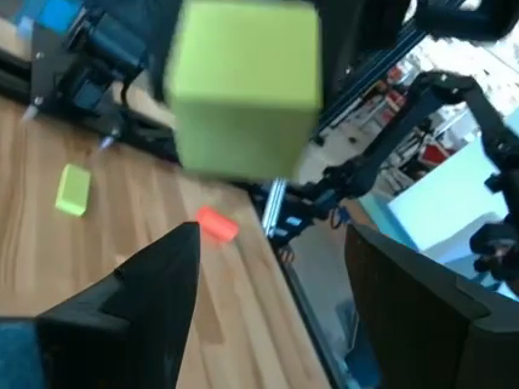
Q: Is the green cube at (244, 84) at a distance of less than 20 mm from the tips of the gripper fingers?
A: no
